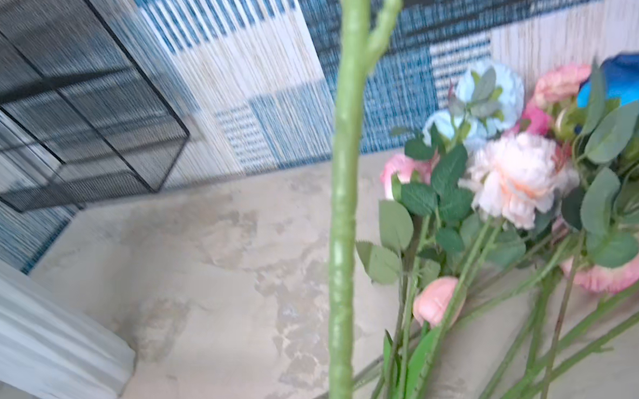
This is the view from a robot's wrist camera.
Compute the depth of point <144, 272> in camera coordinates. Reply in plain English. The depth is 544 millimeters.
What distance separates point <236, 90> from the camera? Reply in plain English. Close to 564 millimeters.
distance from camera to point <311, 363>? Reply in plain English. Close to 336 millimeters.
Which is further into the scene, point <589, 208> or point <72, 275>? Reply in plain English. Point <72, 275> is further away.
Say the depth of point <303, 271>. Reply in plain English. Close to 422 millimeters.
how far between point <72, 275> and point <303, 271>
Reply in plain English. 438 millimeters
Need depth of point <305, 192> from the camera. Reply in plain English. 528 millimeters.
